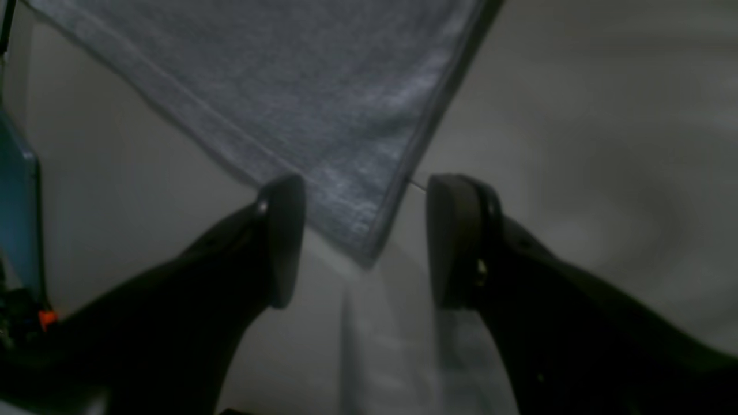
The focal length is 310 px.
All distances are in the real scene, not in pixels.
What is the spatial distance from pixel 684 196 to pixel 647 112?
28 millimetres

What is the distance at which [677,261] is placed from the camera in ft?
0.32

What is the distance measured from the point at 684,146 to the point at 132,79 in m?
0.30

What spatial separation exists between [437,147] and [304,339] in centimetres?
13.6

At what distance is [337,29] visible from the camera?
13.8 centimetres

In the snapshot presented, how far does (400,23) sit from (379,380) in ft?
0.56

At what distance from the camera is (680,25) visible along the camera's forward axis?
0.288 feet

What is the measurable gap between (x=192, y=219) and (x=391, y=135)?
0.16m

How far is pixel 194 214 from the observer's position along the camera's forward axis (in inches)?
8.51

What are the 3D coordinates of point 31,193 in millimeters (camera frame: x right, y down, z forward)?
(-383, -19, 342)

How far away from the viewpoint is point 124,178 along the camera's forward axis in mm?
255

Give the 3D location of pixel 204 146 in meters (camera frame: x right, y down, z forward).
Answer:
(-0.108, -0.040, 0.197)

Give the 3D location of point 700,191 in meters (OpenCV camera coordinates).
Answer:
(0.097, -0.006, 0.091)

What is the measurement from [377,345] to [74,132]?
1.106ft

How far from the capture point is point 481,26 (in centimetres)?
11.2

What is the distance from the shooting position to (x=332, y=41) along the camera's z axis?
0.14 meters

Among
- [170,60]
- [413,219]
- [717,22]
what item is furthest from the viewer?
[170,60]

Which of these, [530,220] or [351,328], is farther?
[351,328]

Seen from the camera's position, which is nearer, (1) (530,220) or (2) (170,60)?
(1) (530,220)

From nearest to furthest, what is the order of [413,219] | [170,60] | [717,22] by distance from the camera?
1. [717,22]
2. [413,219]
3. [170,60]

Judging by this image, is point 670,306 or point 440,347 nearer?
point 670,306

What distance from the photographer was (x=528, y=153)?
4.44 inches

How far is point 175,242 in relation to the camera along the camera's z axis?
23.7cm
